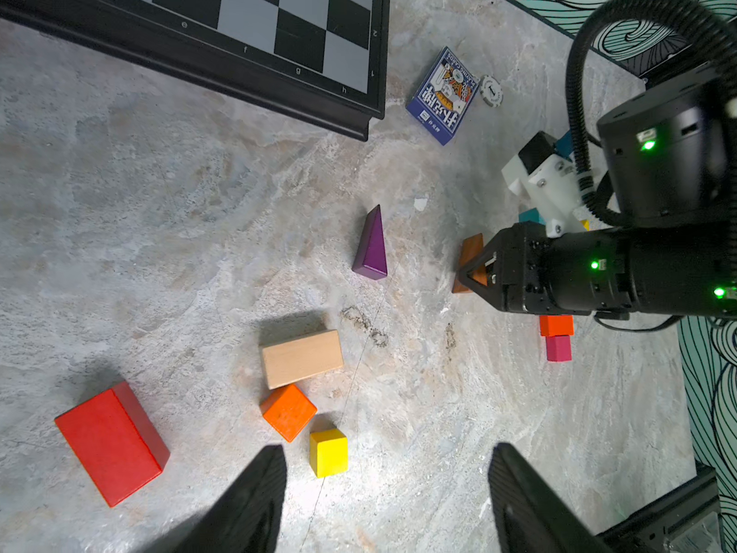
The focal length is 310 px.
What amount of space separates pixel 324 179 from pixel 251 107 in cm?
8.1

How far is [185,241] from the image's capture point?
244mm

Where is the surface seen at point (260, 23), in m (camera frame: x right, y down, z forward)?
(-0.083, -0.183, 0.248)

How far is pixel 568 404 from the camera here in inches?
15.42

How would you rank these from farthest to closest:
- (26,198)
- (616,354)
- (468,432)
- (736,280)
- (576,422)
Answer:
(616,354) > (576,422) > (468,432) > (26,198) > (736,280)

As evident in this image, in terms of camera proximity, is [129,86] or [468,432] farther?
[468,432]

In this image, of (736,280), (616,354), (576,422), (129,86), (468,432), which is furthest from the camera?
(616,354)

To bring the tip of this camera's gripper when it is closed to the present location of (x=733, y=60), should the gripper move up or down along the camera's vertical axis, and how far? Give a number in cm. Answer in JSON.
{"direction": "up", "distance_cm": 13.6}

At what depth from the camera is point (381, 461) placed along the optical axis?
28.3 cm

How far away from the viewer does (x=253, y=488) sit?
0.247 feet

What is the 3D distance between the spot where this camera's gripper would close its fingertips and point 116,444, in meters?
0.19

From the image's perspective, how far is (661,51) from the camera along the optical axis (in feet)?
1.87

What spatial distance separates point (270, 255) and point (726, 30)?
28.3cm

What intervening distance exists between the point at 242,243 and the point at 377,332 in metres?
0.14

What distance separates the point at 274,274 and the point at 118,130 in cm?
14.5

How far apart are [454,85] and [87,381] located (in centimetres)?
41.1

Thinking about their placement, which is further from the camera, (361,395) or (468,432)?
(468,432)

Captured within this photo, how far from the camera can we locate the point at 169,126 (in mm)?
250

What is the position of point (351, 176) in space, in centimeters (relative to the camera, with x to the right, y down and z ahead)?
(-1.6, -9.1, 30.6)

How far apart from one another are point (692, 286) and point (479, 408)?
0.22 meters

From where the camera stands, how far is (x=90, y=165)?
0.23 metres

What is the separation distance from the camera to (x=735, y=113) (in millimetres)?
125

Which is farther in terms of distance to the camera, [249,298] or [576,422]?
[576,422]

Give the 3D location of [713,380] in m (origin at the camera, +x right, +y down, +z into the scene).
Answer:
(0.639, 0.179, 0.533)

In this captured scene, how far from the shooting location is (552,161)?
265 millimetres

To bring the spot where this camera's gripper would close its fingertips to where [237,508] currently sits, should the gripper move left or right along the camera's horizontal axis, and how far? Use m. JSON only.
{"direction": "left", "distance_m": 0.034}

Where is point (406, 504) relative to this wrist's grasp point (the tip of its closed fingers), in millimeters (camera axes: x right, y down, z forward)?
(32, 150, 193)
